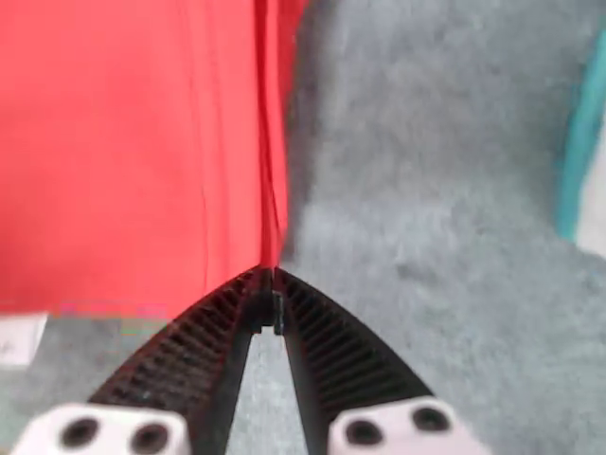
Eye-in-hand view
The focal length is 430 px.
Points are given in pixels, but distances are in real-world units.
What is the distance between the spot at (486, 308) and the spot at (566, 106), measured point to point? around 3.1 in
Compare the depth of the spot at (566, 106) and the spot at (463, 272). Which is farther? the spot at (463, 272)
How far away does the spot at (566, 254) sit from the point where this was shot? around 6.1 in
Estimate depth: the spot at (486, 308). around 6.6 in
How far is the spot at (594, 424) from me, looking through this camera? around 8.2 in
